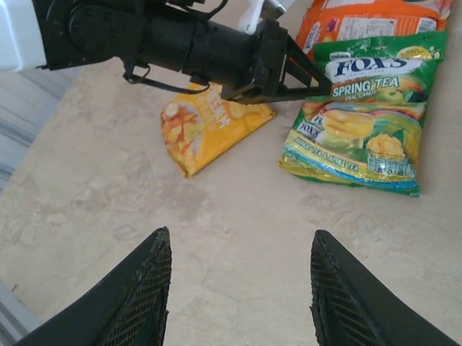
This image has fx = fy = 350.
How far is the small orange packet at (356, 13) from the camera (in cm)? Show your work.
Real size: about 16.0 cm
Edges: (304, 18), (449, 7)
Size in the image = sqrt((449 - 304)^2 + (18 - 7)^2) = 145 px
Depth = focal length * real size / size in the image = 350 * 16.0 / 145 = 38.6 cm
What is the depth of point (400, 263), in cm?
28.1
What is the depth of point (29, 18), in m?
0.232
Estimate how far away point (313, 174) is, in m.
0.343
